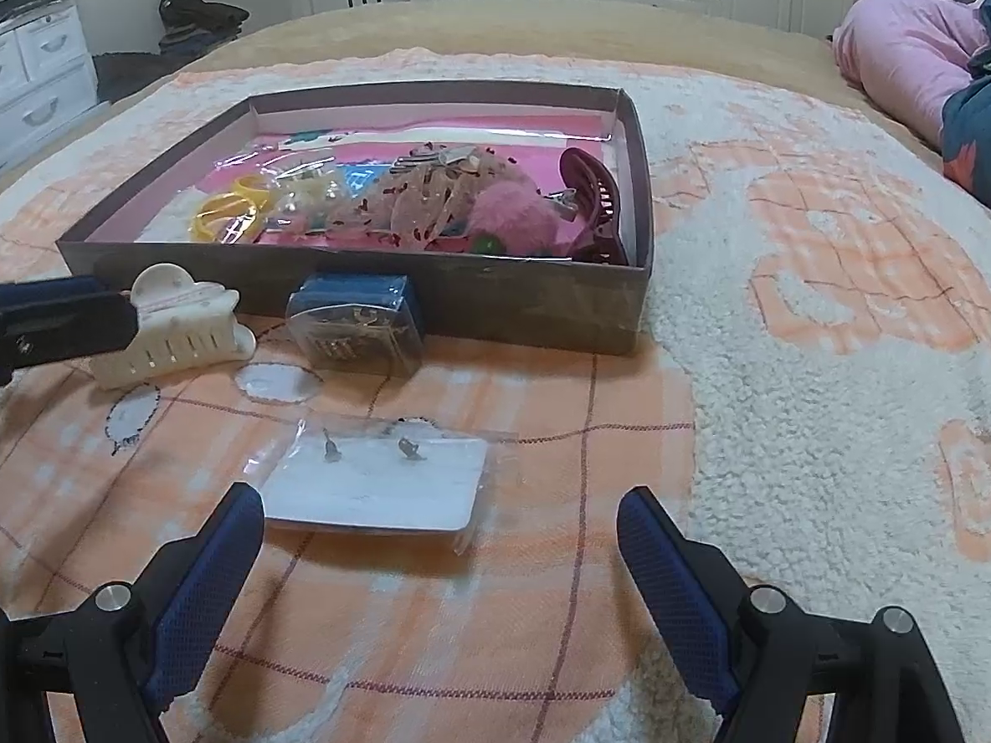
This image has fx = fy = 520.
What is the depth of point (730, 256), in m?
0.217
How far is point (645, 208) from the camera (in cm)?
19.1
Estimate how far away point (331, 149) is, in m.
0.349
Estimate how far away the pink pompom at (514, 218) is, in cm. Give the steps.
Physical size ≈ 3.7 cm
Endpoints: (470, 213), (558, 224)
Apparent size = sqrt((558 - 470)^2 + (224 - 213)^2) = 89 px
Distance from the camera = focal length * physical size / apparent size = 520 * 3.7 / 89 = 21.6 cm
